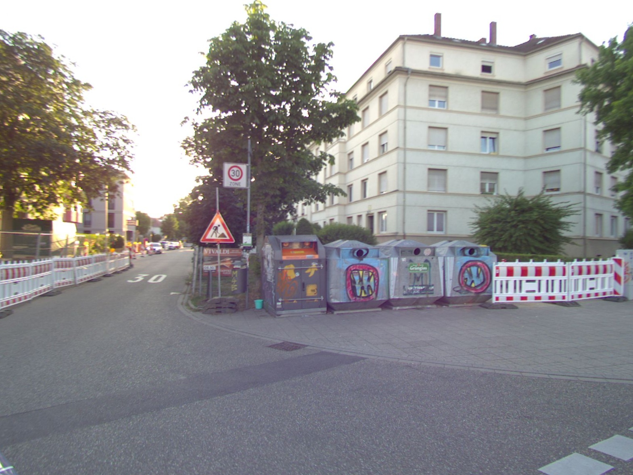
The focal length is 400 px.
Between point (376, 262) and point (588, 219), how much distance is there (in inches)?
1058

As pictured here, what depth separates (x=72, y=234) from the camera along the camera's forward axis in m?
22.8

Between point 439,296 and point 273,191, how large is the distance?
5.18 metres

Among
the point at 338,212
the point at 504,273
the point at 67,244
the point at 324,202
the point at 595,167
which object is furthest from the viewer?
the point at 338,212

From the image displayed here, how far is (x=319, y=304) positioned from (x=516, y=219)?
503 inches

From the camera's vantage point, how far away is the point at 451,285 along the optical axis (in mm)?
10058

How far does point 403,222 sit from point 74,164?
20841 millimetres

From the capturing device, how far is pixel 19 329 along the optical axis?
741 cm

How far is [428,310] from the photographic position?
9.94 meters

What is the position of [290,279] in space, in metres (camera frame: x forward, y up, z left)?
(8.88, -0.90, 0.58)

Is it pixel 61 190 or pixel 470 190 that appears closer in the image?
pixel 61 190

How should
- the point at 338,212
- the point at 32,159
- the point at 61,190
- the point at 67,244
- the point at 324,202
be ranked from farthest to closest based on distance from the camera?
the point at 338,212 → the point at 61,190 → the point at 67,244 → the point at 32,159 → the point at 324,202

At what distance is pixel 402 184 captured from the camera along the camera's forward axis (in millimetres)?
29209

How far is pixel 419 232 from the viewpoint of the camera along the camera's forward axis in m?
29.6

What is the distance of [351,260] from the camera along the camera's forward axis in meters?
9.19

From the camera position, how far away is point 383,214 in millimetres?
31675

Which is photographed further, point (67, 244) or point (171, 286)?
point (67, 244)

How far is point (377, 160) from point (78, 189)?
2151 cm

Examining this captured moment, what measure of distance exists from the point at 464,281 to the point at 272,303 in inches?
187

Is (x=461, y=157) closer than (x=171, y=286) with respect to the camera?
No

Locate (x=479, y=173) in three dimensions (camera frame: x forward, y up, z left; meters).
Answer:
(31.02, 4.66, -12.15)

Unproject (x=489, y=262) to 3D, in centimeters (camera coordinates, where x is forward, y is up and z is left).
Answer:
(1039, -62, -431)

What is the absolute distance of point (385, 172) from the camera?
102ft
